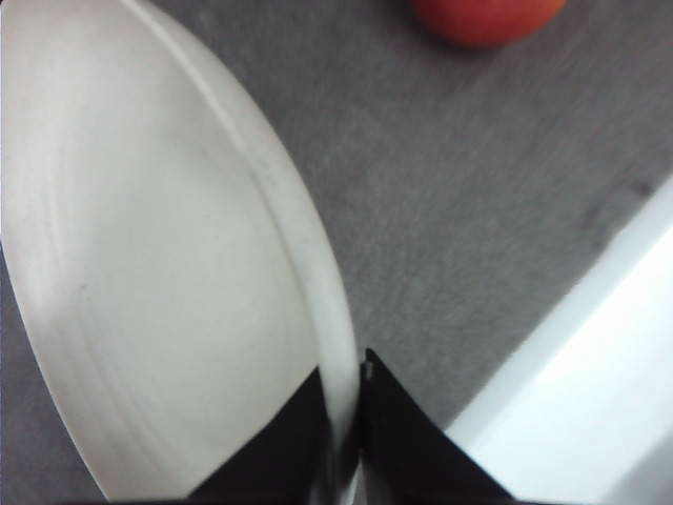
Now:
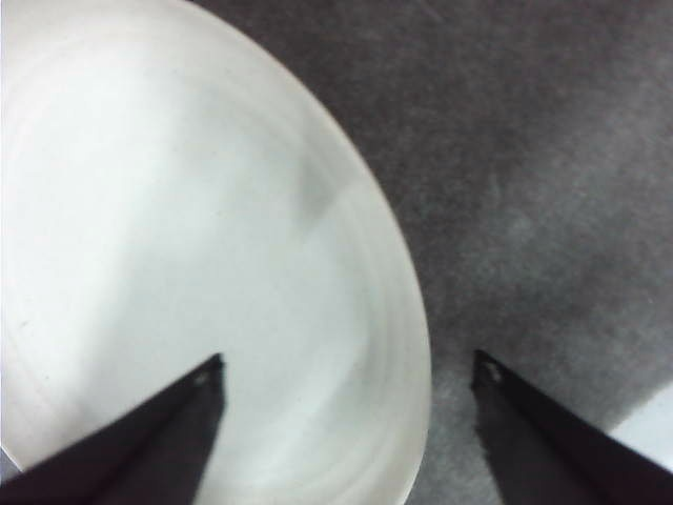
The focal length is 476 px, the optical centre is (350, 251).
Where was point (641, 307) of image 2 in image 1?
[549, 260]
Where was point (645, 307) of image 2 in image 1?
[550, 260]
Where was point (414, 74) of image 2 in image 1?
[449, 145]
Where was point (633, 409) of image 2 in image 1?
[546, 314]
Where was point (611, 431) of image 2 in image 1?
[536, 327]
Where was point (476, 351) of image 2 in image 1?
on the gripper
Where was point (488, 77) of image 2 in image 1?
[483, 150]
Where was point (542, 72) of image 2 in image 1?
[507, 150]
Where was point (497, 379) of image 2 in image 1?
on the gripper
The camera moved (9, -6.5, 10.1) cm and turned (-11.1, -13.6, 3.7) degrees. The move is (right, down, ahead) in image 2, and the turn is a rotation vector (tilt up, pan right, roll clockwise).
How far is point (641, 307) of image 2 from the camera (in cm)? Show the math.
Match in image 1: (549, 260)
Lens distortion: small
Corrected for the turn = (549, 260) rotated by (11.1, 13.6, -3.7) degrees = (703, 142)
Parallax in y = 142 - 307 = -165 px
Pixels from centre = 142 - 251 = -109 px
Depth = (focal length · move down - pixels from centre · move ahead) / parallax = (476 · (-6.5) - (-109) · 10.1) / (-165) = (-3094 - (-1100.9)) / (-165) = -1993.1 / (-165) = 12.1 cm
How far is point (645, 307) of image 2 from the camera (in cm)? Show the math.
Match in image 1: (550, 260)
Lens distortion: small
Corrected for the turn = (550, 260) rotated by (11.1, 13.6, -3.7) degrees = (704, 142)
Parallax in y = 142 - 307 = -165 px
Pixels from centre = 142 - 251 = -109 px
Depth = (focal length · move down - pixels from centre · move ahead) / parallax = (476 · (-6.5) - (-109) · 10.1) / (-165) = (-3094 - (-1100.9)) / (-165) = -1993.1 / (-165) = 12.1 cm
